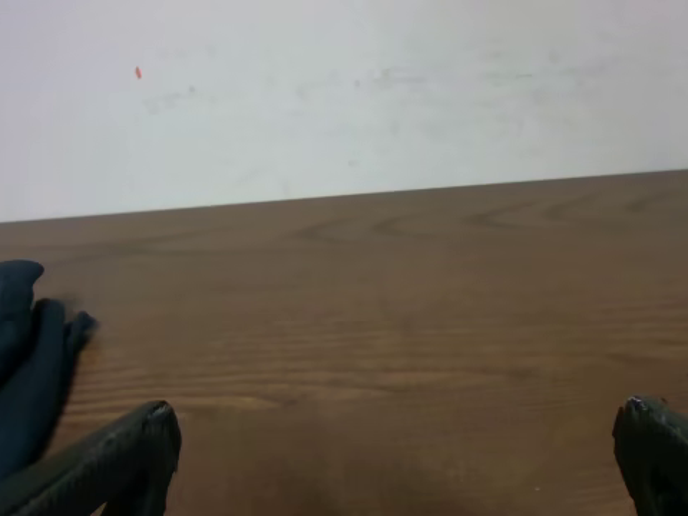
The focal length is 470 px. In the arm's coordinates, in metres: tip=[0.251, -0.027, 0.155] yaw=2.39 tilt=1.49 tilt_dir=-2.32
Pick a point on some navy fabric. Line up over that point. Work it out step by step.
Navy fabric: at (7, 341)
Going straight down, the gripper lands: below the picture
Error right in the picture ~ -0.274 m
Error up in the picture ~ 0.182 m
Picture right, in the arm's axes = (cos(yaw), sin(yaw)) = (cos(2.39), sin(2.39)) = (-0.731, 0.683)
Picture up, in the arm's axes = (-sin(yaw), cos(yaw)) = (-0.683, -0.731)
Move = error right * picture right + error up * picture up = -0.274 * (-0.731, 0.683) + 0.182 * (-0.683, -0.731) = (0.076, -0.320) m
New position = tip + move = (0.251, -0.027) + (0.076, -0.320) = (0.327, -0.347) m
Distance to move = sqrt(0.076**2 + (-0.320)**2) = 0.329 m
Lined up already (within 0.02 m)? 0.329 >= 0.02, so no
